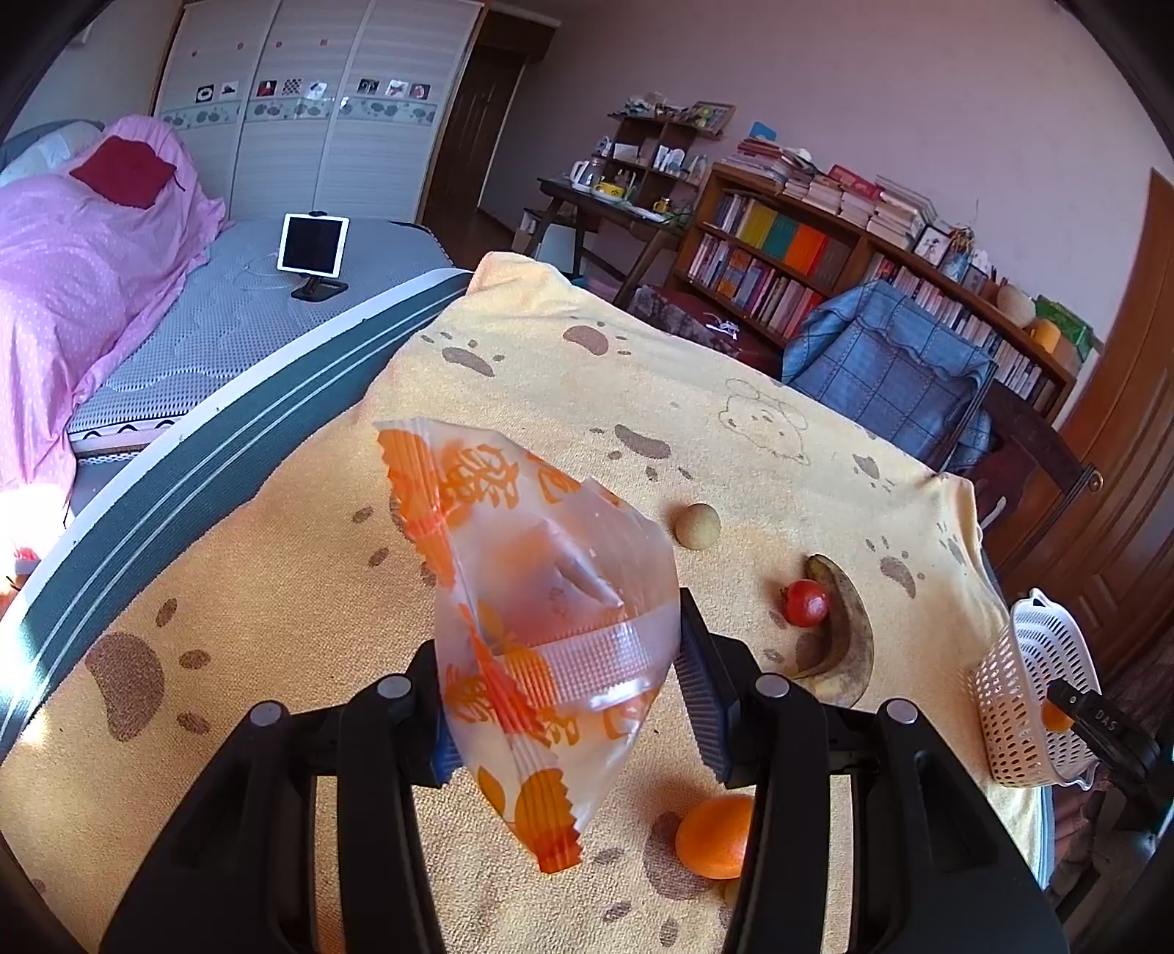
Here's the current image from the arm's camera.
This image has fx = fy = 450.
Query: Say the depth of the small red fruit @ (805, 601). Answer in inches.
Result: I'd estimate 9.2 inches.
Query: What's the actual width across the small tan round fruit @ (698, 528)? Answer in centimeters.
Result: I'd say 2.8 centimeters.
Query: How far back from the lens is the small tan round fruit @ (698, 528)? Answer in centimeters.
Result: I'd estimate 25.4 centimeters.
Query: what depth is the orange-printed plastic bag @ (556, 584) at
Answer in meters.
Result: Close to 0.083 meters.
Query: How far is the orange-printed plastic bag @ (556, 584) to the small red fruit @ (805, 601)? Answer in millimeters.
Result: It's about 206 millimeters.
